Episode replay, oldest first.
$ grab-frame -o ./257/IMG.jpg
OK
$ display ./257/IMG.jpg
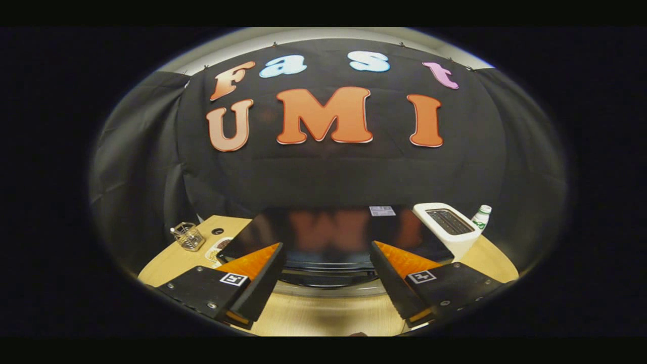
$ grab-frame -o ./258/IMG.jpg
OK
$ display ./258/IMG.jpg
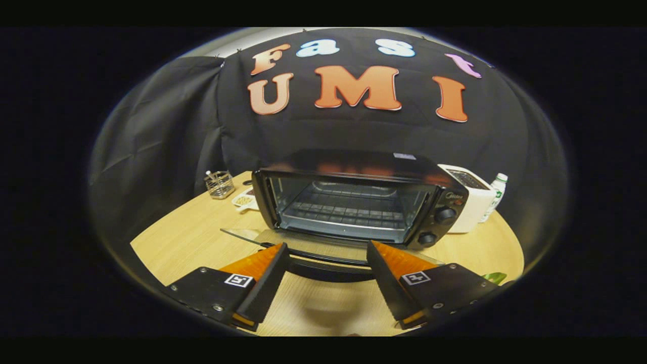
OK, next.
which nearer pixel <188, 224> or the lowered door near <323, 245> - The lowered door near <323, 245>
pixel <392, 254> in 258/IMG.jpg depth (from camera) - 11.7cm
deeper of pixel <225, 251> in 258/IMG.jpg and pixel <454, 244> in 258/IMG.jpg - Pixel <225, 251> in 258/IMG.jpg
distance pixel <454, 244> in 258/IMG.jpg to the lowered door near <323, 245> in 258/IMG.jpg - 31.2cm
